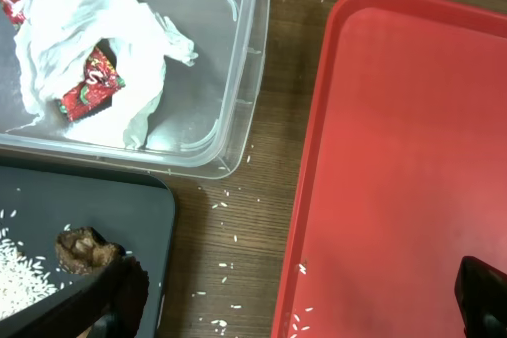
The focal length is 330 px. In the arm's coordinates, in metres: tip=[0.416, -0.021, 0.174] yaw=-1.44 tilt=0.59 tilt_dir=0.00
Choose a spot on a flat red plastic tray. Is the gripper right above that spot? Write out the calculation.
Flat red plastic tray: pixel (441, 128)
Spot straight below the gripper: (279, 226)
Error right in the image ≈ 0.146 m
Error up in the image ≈ 0.090 m
Image right, in the arm's axes = (cos(yaw), sin(yaw)) = (cos(-1.44), sin(-1.44)) = (0.130, -0.991)
Image up, in the arm's axes = (-sin(yaw), cos(yaw)) = (0.991, 0.130)
Move = error right * image right + error up * image up = 0.146 * (0.130, -0.991) + 0.090 * (0.991, 0.130) = (0.108, -0.133) m
Target = tip + move = (0.416, -0.021) + (0.108, -0.133) = (0.524, -0.154) m
Length of the move = sqrt(0.108^2 + (-0.133)^2) = 0.171 m
Lined up (within 0.02 m)? 0.171 >= 0.02, so no
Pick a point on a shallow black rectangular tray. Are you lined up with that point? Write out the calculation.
Shallow black rectangular tray: pixel (152, 229)
Spot straight below the gripper: (279, 226)
Error right in the image ≈ -0.102 m
Error up in the image ≈ -0.003 m
Image right, in the arm's axes = (cos(yaw), sin(yaw)) = (cos(-1.44), sin(-1.44)) = (0.130, -0.991)
Image up, in the arm's axes = (-sin(yaw), cos(yaw)) = (0.991, 0.130)
Move = error right * image right + error up * image up = -0.102 * (0.130, -0.991) + (-0.003) * (0.991, 0.130) = (-0.016, 0.101) m
Target = tip + move = (0.416, -0.021) + (-0.016, 0.101) = (0.400, 0.080) m
Length of the move = sqrt((-0.016)^2 + 0.101^2) = 0.102 m
Lined up (within 0.02 m)? 0.102 >= 0.02, so no
